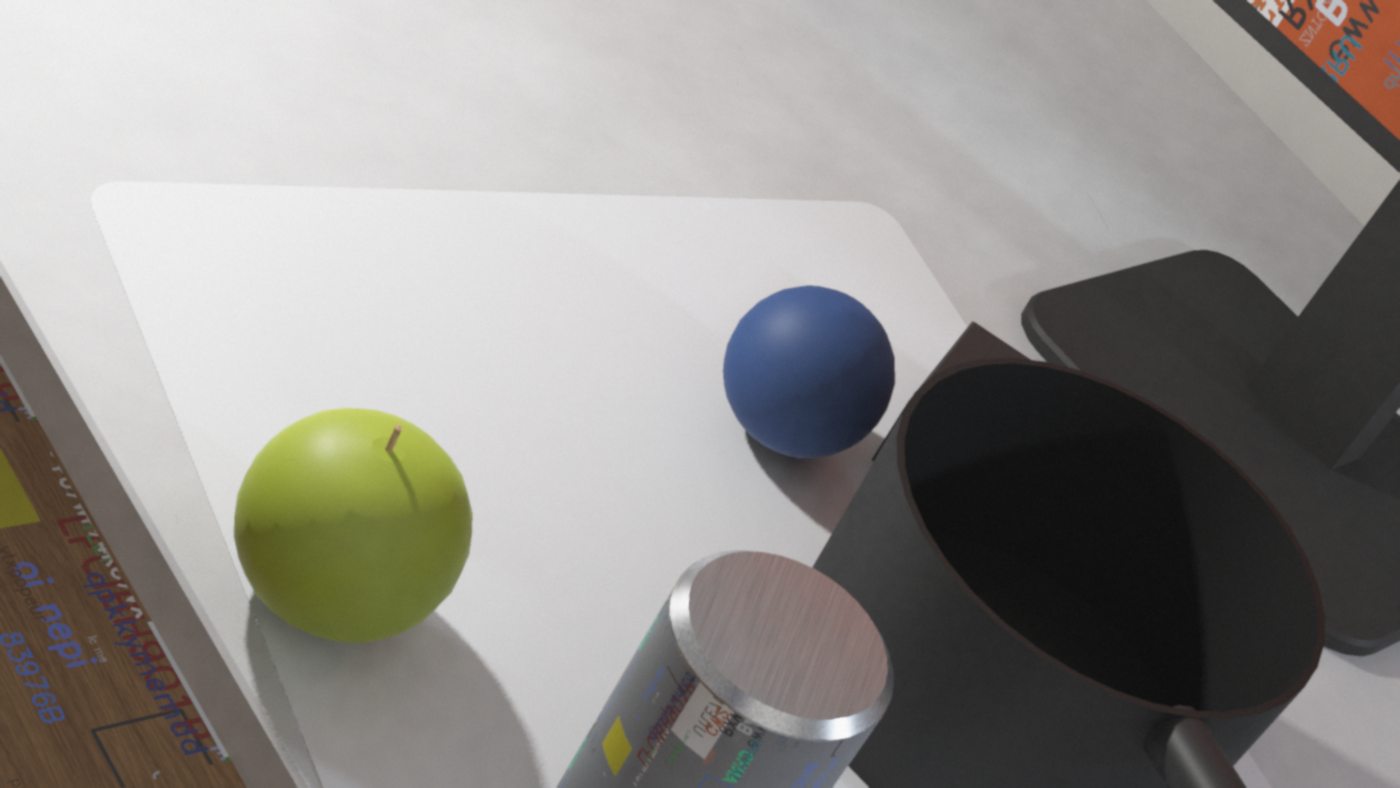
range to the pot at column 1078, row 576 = 1.017 m
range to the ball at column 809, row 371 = 0.971 m
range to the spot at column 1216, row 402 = 1.154 m
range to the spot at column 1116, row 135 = 1.318 m
